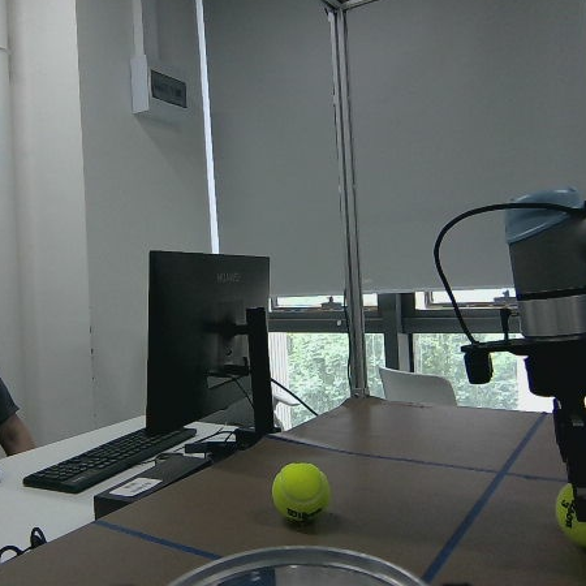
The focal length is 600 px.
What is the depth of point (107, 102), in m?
2.42
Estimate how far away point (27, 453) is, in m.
1.42
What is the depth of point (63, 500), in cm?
108.9
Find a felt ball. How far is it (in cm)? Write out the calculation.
Location: (301, 491)
Edge pixels: (272, 492), (330, 492)
Apparent span = 330 - 272 = 58 px
Actual span ≈ 6.7 cm
Distance = focal length * actual span / apparent span = 600 * 6.7 / 58 = 69.3 cm
